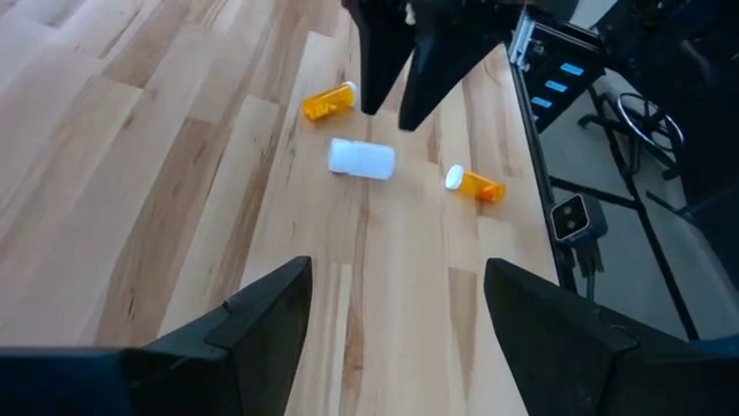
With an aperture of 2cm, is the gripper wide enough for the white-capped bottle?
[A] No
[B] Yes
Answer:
[A] No
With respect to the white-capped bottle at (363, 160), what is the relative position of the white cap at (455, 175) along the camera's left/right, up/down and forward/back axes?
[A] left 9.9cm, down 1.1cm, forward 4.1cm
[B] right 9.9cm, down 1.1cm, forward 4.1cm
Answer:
[B] right 9.9cm, down 1.1cm, forward 4.1cm
